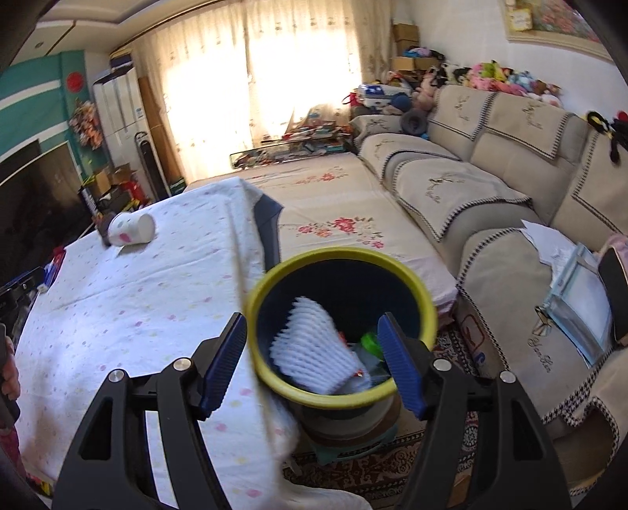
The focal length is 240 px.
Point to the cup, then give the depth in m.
x=132, y=230, 0.34 metres
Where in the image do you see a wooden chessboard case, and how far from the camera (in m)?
No wooden chessboard case in this image.
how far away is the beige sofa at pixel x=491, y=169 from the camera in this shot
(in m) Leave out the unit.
1.05
